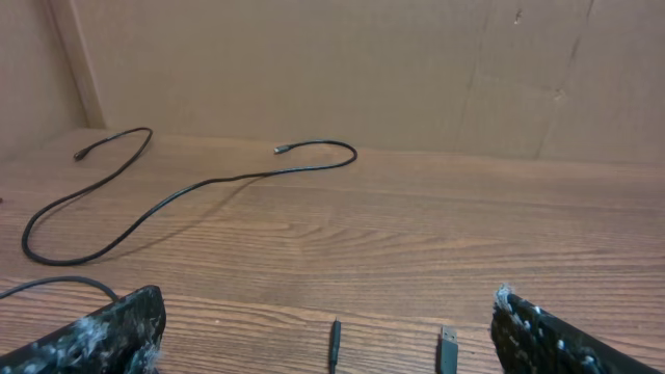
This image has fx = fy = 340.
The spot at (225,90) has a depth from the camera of 24 inches.
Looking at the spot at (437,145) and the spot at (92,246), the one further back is the spot at (437,145).
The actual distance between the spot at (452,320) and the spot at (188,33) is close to 22 inches.
